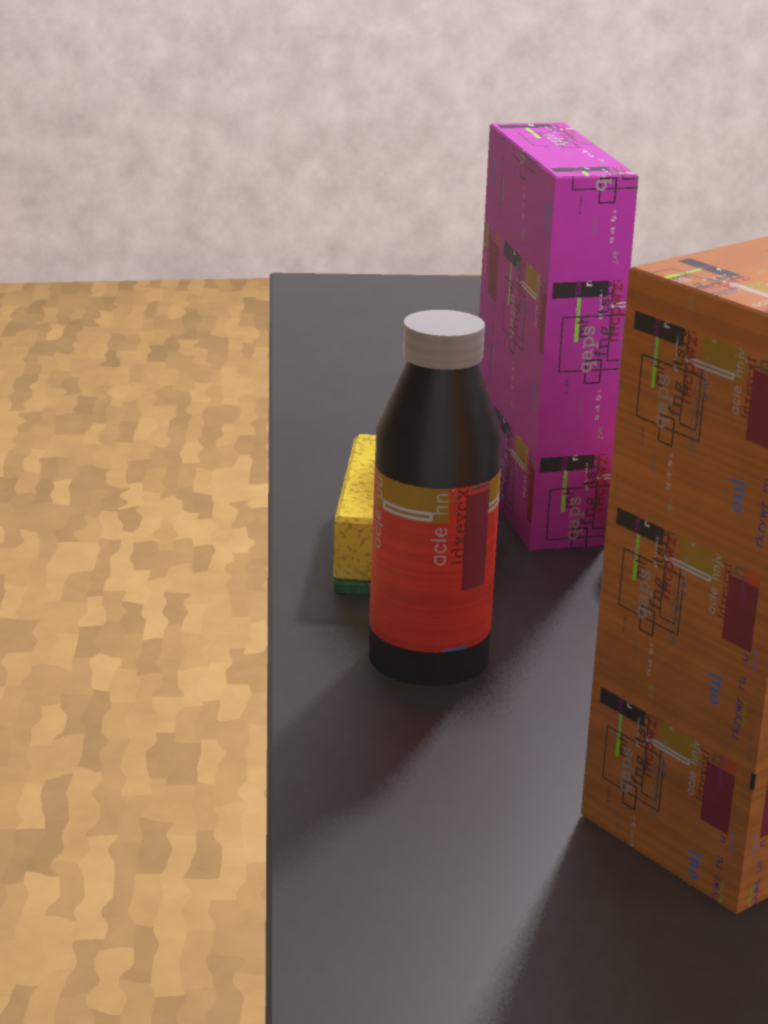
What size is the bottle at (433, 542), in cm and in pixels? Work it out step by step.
True size ≈ 14.6 cm
Endpoints: (426, 685), (445, 310)
Size in pixels = √((445 − 426)² + (685 − 310)²) = 375 px
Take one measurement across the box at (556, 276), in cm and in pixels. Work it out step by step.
True size ≈ 19.5 cm
Endpoints: (542, 549), (565, 123)
Size in pixels = √((565 − 542)² + (549 − 123)²) = 427 px
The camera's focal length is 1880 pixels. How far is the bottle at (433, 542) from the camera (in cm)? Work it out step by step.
Depth = focal length × true size / size in pixels = 1880 × 14.6 / 375 = 73.2 cm
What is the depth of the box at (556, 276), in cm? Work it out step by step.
Depth = focal length × true size / size in pixels = 1880 × 19.5 / 427 = 85.9 cm
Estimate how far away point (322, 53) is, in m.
3.394
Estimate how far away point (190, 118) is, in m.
3.402
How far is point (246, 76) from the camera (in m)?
3.388
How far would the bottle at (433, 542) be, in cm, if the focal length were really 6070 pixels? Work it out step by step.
Depth = focal length × true size / size in pixels = 6070 × 14.6 / 375 = 236.3 cm
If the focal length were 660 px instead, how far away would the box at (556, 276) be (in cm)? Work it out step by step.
Depth = focal length × true size / size in pixels = 660 × 19.5 / 427 = 30.1 cm
